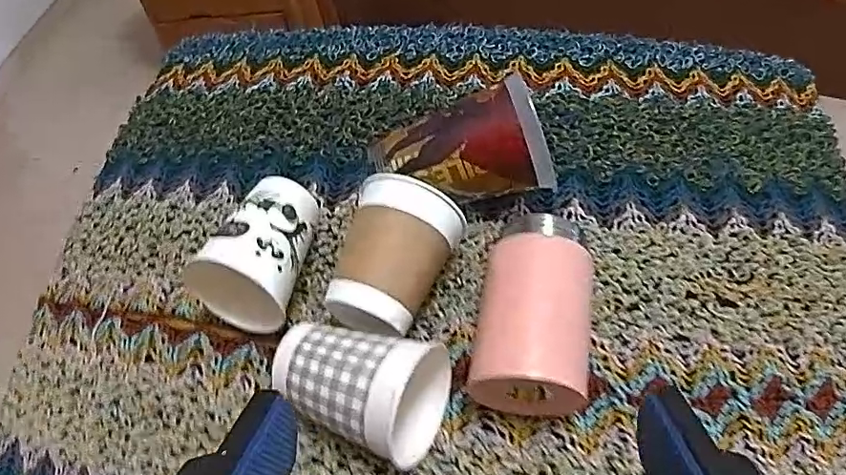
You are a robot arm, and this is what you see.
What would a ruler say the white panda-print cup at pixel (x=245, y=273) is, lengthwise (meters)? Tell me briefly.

My estimate is 0.105 metres.

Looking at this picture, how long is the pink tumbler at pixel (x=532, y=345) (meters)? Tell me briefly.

It's 0.115 metres long.

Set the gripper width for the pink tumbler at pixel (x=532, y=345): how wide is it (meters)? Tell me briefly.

I'd put it at 0.060 metres.

